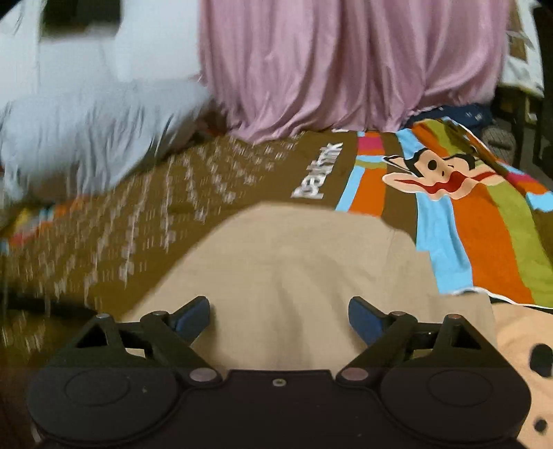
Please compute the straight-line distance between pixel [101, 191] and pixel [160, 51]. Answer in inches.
roughly 46 in
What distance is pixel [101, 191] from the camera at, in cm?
roughly 74 cm
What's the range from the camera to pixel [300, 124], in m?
roughly 0.99 m
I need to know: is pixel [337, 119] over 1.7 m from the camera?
no
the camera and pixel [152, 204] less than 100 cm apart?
yes
